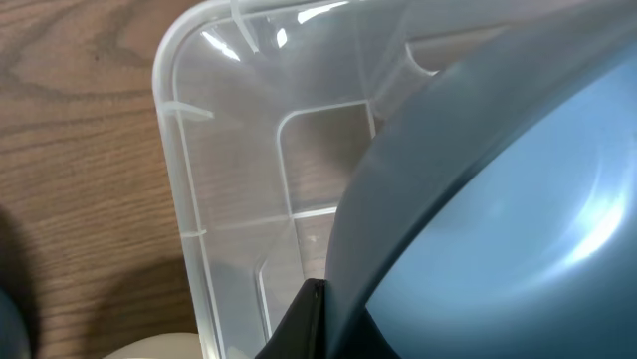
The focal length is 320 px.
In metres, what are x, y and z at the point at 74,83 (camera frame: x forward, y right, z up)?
(0.240, -0.186, 0.073)

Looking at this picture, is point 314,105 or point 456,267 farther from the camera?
point 314,105

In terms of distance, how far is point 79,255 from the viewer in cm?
24.5

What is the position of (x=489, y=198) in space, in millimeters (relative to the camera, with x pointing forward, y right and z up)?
(130, 68, -8)

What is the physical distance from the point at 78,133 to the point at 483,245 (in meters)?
0.281

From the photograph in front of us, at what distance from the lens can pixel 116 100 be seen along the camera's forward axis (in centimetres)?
24.0

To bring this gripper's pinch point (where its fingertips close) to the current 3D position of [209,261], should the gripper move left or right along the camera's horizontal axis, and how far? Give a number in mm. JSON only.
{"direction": "left", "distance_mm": 38}

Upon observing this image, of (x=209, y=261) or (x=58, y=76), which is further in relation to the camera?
(x=58, y=76)

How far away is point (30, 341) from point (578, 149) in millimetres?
374

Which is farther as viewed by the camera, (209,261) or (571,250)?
(571,250)

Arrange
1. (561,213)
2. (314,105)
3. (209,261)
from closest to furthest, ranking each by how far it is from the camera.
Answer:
(209,261) → (561,213) → (314,105)

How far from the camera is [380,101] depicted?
0.762 feet

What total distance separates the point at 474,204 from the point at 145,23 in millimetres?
252

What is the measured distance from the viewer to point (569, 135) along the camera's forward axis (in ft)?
0.394

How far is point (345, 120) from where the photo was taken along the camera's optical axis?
0.234 m

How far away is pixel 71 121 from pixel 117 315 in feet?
0.499

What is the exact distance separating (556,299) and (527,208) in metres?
0.048

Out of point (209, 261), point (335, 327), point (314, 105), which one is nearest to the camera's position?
point (335, 327)

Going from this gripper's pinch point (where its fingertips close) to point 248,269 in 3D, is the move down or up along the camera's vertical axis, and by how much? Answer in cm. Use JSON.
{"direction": "down", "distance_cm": 3.3}

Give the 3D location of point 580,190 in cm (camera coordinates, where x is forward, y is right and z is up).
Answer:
(13.1, 10.6, -0.4)

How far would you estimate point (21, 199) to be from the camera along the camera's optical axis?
0.803 feet

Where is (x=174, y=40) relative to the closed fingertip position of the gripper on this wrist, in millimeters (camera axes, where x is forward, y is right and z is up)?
(10, -47, 80)

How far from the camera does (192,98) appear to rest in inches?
4.83

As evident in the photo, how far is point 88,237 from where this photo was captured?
0.244 metres

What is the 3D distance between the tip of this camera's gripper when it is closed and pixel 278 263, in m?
0.151

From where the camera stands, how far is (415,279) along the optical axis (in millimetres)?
138

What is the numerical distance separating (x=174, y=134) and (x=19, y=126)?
0.226m
